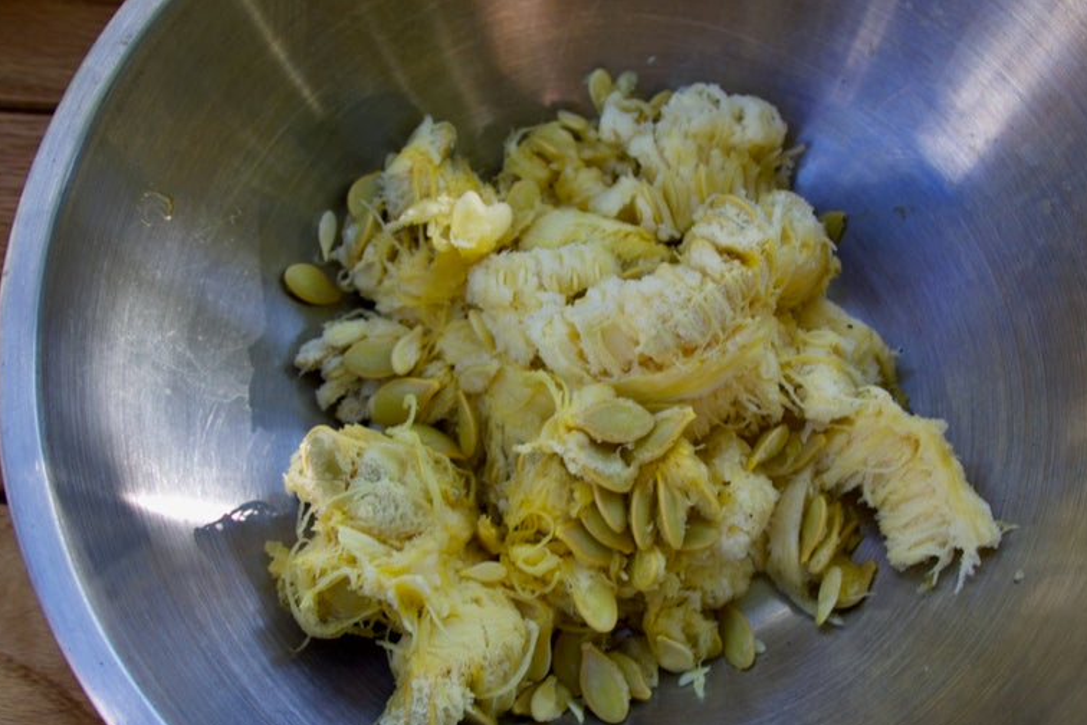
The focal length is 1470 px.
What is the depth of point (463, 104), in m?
0.434
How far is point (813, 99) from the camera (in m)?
0.433
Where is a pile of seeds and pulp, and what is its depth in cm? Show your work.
Pixel: (593, 419)
Edge pixels: (299, 613), (834, 259)
Span in the image = sqrt((834 - 299)^2 + (613 - 259)^2) = 642 px
Actual span ≈ 17.0 cm
Distance = focal length * actual span / span in the image = 1470 * 17.0 / 642 = 38.9 cm
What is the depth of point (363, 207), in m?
0.418
